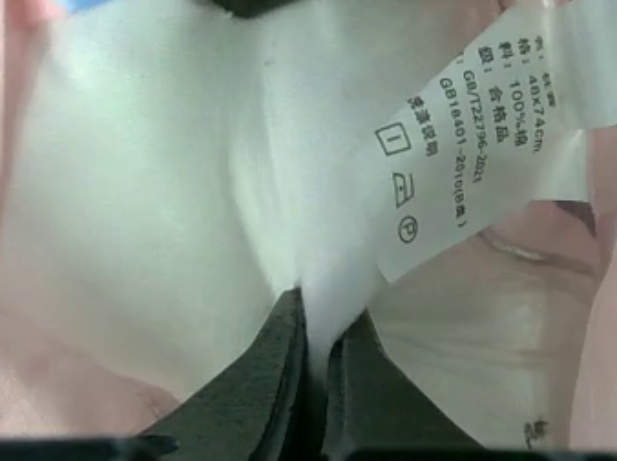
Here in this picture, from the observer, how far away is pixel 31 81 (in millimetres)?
187

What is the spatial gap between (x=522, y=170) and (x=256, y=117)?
0.06 m

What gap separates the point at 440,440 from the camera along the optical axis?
7.6 centimetres

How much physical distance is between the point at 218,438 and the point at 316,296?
0.177ft

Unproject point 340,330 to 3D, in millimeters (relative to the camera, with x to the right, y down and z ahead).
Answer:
(5, 16, 118)

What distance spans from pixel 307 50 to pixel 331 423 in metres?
0.09

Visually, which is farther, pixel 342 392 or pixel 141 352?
pixel 141 352

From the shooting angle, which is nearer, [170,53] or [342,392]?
[342,392]

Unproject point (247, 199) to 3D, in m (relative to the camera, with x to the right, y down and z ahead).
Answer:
(-0.014, -0.007, 0.170)

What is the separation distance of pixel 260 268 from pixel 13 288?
68mm

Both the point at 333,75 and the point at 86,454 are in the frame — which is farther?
the point at 333,75

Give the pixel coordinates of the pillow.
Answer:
(141, 199)

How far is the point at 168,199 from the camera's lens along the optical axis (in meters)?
0.18

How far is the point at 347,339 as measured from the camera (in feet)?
0.37

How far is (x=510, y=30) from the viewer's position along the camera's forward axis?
14.5cm

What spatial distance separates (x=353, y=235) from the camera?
0.438 ft

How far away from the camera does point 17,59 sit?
0.620 feet

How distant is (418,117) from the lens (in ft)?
0.45
